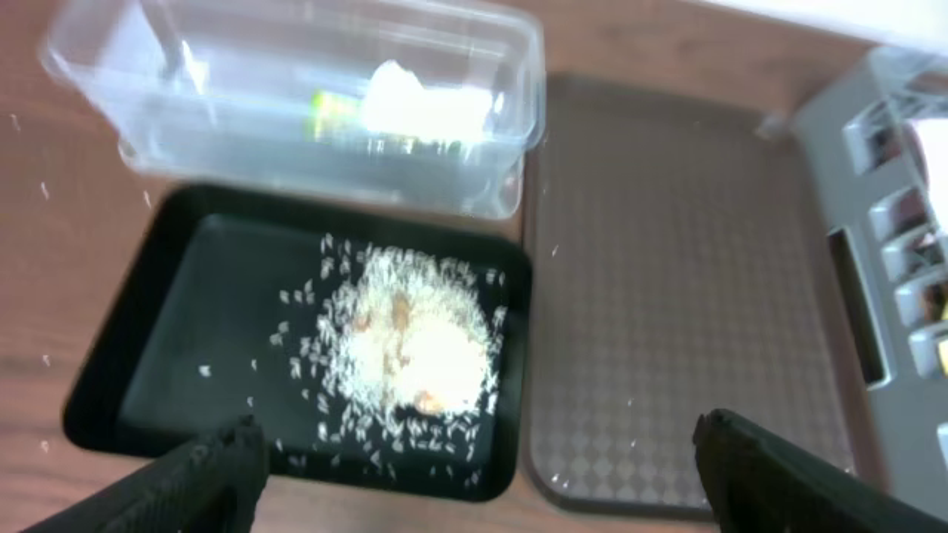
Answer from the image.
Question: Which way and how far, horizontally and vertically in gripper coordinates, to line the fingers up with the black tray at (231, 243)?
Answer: left by 18.9 cm, then down by 7.4 cm

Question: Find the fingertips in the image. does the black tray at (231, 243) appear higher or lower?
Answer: higher

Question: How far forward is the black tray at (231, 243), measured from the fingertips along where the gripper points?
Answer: 26.9 cm

